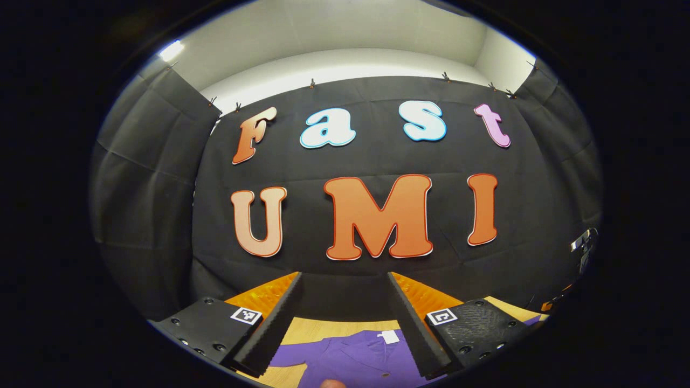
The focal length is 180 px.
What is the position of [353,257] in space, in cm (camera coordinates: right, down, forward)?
(3.0, 25.1, 59.9)

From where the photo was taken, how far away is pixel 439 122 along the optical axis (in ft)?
2.042

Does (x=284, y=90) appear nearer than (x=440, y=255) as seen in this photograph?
No

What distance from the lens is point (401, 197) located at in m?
0.602

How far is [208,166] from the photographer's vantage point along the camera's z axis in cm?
81.2

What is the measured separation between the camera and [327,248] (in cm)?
62.4

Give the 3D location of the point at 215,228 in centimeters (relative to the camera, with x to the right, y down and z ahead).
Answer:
(-70.8, 19.2, 73.4)

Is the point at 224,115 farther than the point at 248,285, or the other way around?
the point at 224,115

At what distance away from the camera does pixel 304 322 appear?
0.599m

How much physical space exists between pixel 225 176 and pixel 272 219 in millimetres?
440

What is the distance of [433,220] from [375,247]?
238 mm

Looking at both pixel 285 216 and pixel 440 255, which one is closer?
pixel 440 255

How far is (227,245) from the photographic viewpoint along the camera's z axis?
2.323 feet

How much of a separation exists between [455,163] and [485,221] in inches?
11.93

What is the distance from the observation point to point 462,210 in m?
0.553

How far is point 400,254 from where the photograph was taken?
0.572m

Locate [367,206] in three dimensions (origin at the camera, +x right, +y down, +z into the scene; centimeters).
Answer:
(8.1, 3.9, 61.8)

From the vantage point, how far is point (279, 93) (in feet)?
2.809

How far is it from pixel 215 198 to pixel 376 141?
89.5 cm

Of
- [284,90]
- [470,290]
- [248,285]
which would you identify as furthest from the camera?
[284,90]

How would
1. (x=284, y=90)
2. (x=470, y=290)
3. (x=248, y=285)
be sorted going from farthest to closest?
(x=284, y=90) → (x=248, y=285) → (x=470, y=290)

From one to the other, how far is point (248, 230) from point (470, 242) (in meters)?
0.958

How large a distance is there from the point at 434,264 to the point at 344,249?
35.6cm
